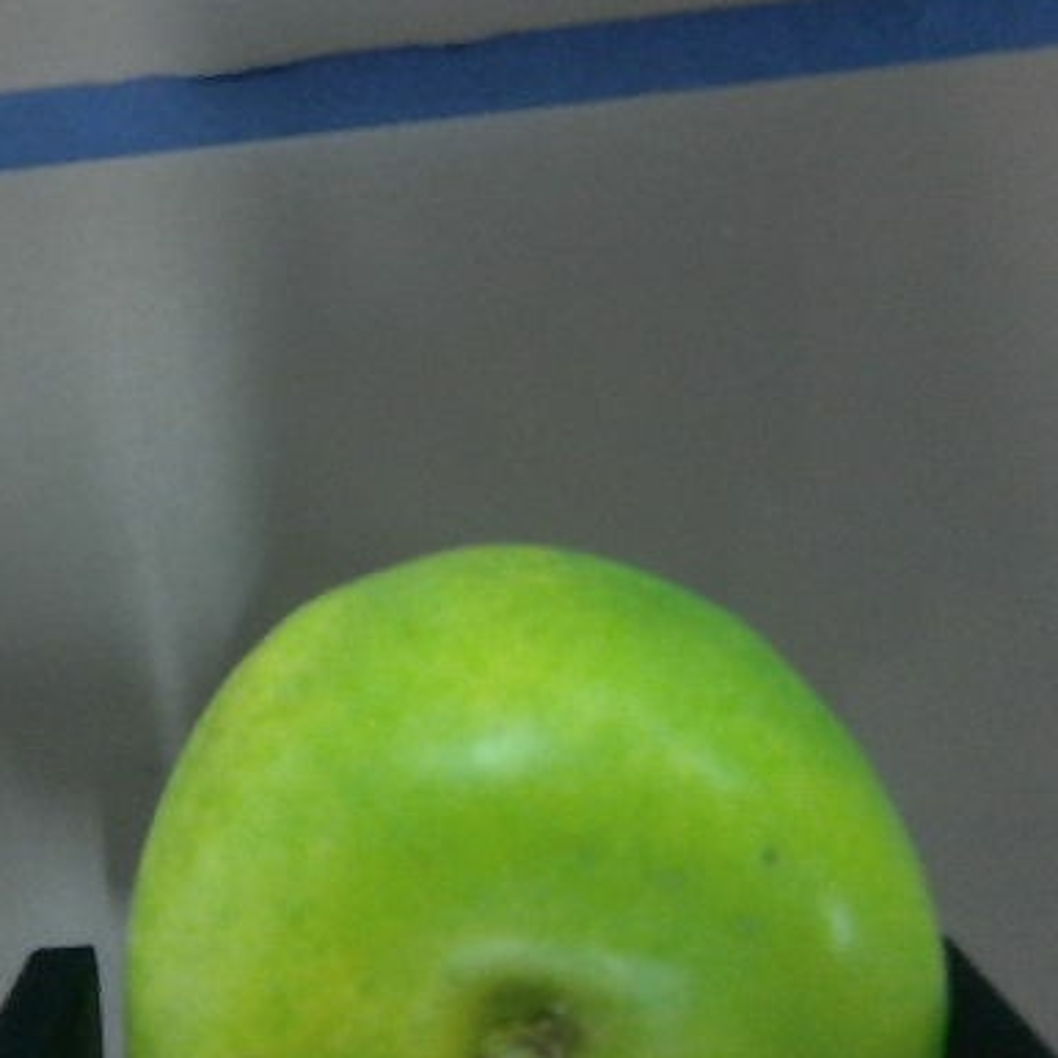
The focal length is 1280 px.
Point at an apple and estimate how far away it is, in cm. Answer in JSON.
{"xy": [533, 883], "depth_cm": 12.1}
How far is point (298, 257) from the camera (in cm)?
16.3
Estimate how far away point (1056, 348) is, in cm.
16.6
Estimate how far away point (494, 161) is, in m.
0.164
